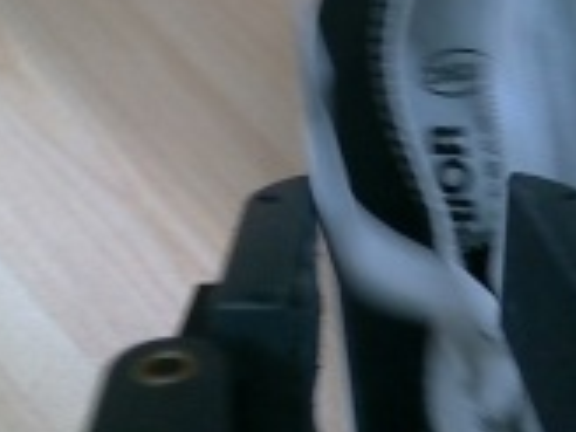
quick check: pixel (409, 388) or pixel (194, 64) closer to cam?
pixel (409, 388)
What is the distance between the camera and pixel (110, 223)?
21.5 centimetres
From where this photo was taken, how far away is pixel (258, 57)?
21.7 centimetres
